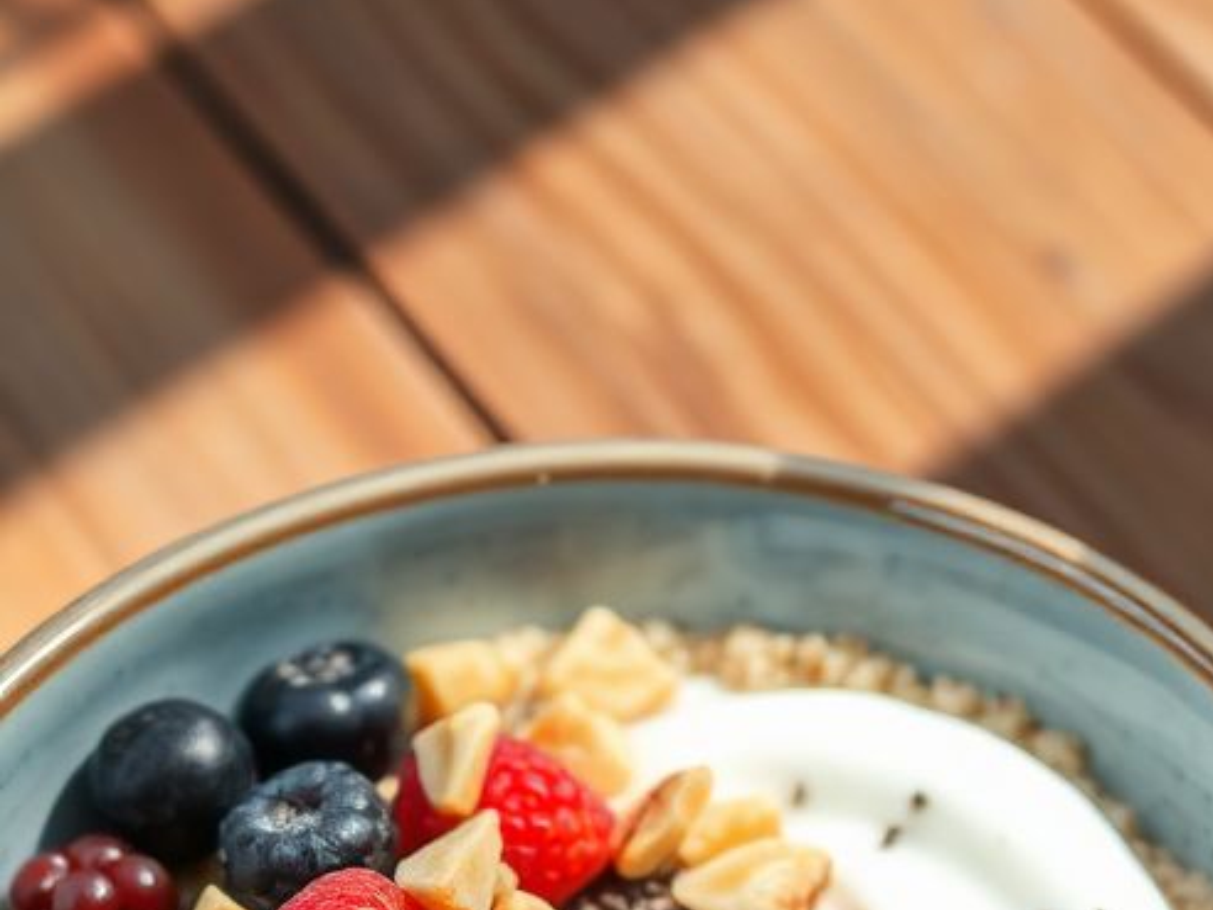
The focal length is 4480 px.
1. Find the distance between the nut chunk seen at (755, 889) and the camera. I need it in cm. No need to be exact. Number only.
41
